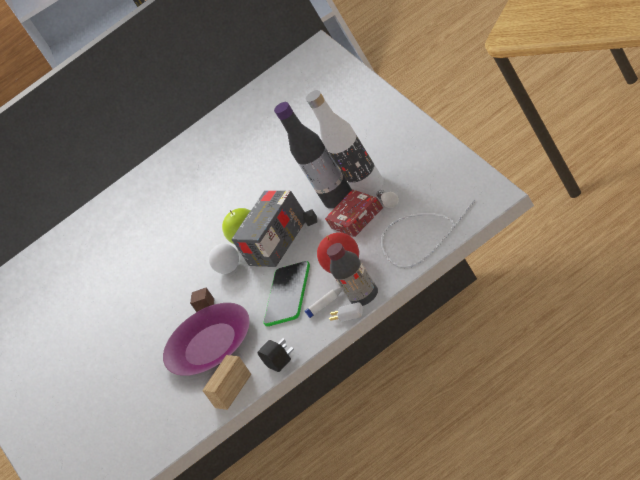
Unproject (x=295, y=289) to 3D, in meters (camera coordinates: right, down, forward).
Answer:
(-0.044, 0.089, 4.198)

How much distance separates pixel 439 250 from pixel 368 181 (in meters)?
0.266

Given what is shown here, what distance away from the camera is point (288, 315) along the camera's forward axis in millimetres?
4152

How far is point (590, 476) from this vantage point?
4.632 m

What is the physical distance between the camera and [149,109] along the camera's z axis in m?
4.739

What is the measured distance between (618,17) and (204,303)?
1199 millimetres

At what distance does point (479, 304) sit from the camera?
5186 mm

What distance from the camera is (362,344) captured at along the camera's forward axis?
5197mm

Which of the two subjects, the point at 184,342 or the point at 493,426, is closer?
the point at 184,342

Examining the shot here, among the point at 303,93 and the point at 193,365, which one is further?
the point at 303,93

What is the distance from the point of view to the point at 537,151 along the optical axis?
18.035ft

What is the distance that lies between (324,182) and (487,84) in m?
1.575

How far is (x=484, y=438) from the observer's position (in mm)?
4859

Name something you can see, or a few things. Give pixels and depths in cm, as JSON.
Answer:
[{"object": "phone", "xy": [286, 293], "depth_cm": 420.2}, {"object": "bottle", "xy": [345, 147], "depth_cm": 424.7}]

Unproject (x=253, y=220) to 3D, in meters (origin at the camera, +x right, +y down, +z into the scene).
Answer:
(-0.123, -0.036, 4.304)

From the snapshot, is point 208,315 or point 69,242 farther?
point 69,242

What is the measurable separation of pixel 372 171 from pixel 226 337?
41.4 cm

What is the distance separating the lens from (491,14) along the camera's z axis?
6.019 metres
